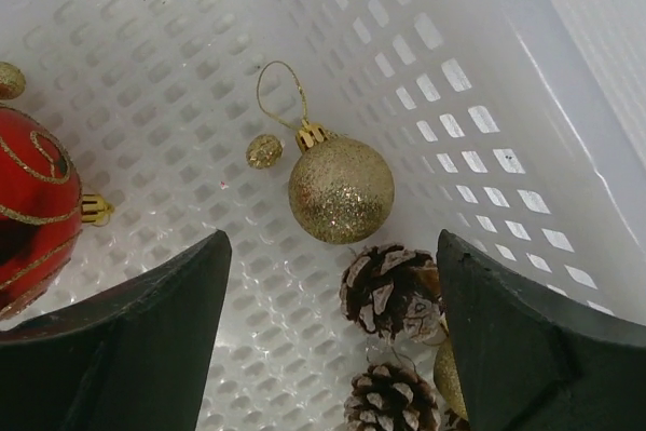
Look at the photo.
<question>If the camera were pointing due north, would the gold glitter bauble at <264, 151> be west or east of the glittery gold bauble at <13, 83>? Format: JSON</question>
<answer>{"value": "east"}</answer>
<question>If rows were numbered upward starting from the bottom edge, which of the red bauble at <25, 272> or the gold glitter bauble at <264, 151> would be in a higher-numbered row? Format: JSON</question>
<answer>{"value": "the gold glitter bauble"}</answer>
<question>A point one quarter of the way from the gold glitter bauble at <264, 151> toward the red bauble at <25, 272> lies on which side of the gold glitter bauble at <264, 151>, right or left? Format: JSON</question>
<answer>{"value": "left"}</answer>
